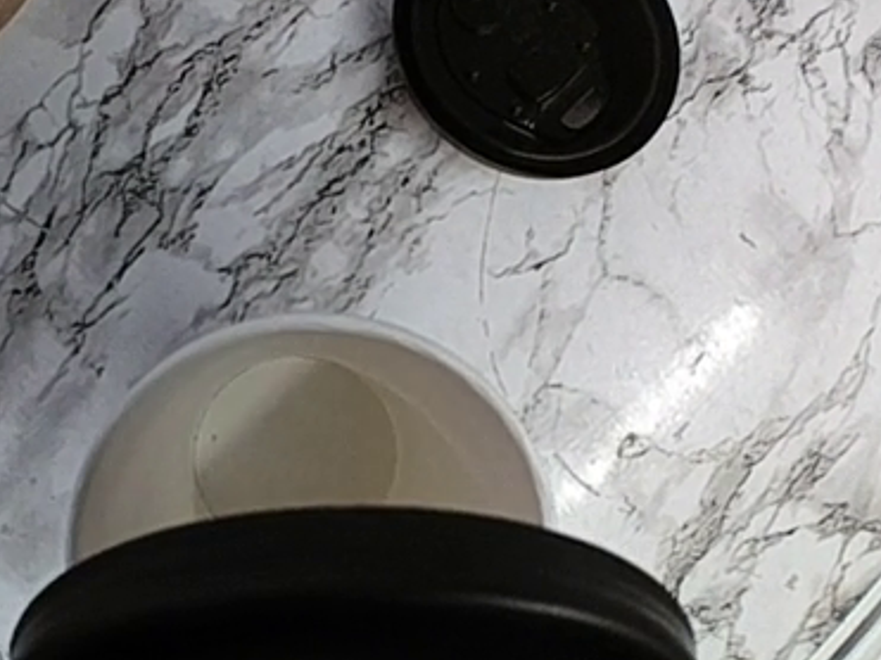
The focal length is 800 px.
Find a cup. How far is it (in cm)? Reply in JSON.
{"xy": [309, 433], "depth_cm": 24.2}
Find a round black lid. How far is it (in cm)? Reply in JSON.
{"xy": [345, 635], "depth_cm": 6.5}
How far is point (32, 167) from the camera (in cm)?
22.7
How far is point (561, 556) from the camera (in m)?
0.07
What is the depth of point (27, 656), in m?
0.07
